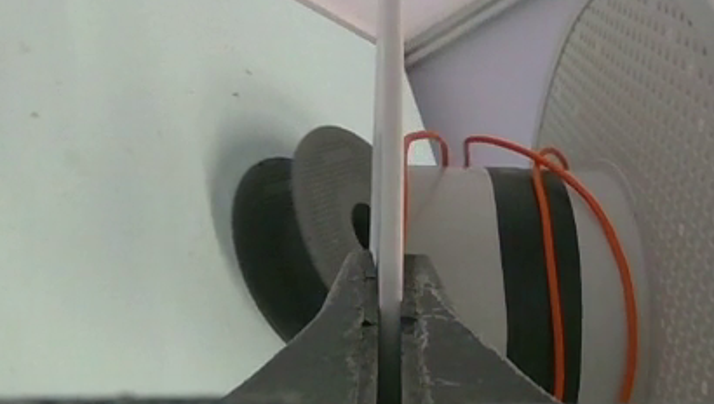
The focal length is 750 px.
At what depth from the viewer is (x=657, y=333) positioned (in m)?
0.162

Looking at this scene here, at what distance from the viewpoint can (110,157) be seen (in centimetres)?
52.5

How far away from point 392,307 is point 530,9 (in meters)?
0.958

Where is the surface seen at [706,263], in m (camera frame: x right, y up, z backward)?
(0.068, -0.012, -0.143)

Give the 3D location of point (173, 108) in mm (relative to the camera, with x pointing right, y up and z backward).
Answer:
(-145, 74, -602)

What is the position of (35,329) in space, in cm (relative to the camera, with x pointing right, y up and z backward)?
(-17.7, -7.0, -42.6)

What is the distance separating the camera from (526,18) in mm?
1000

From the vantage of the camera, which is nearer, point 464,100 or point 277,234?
point 277,234

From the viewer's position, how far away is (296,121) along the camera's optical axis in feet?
2.451

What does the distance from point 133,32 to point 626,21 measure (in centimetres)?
49.5

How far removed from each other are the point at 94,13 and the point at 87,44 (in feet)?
0.117

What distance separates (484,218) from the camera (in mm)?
177

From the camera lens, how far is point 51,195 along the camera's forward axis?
473mm

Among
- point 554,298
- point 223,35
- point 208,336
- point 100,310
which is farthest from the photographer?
point 223,35

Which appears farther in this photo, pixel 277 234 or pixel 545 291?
pixel 277 234

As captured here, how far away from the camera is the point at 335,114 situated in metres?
0.816

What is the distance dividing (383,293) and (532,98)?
905mm

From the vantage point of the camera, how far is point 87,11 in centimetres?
56.8

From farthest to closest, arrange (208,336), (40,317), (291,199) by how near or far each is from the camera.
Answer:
(291,199) → (208,336) → (40,317)

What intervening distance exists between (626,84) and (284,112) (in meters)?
0.571

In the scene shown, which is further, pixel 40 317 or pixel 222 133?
pixel 222 133

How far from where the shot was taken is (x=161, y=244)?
528 millimetres

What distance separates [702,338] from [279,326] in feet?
1.529
